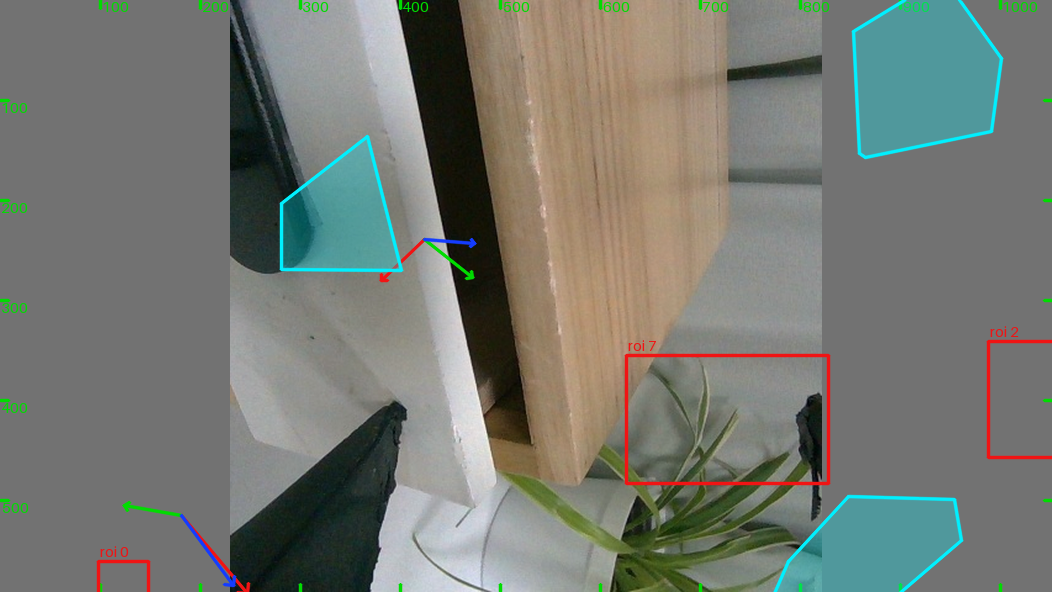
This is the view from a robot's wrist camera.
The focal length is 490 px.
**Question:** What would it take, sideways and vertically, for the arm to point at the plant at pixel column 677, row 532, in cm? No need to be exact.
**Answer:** 12 centimetres to the right; 35 centimetres down

